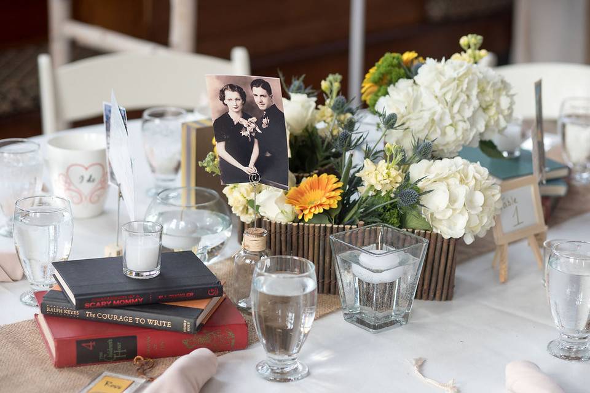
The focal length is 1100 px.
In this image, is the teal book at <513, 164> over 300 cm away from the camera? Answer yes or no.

no

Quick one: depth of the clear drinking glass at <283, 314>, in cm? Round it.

124 cm

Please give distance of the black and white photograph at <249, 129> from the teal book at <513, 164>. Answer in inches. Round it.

23 in

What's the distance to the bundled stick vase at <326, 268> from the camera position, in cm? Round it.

148 cm

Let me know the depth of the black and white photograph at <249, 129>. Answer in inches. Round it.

55 in

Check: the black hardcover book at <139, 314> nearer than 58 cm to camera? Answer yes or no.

no

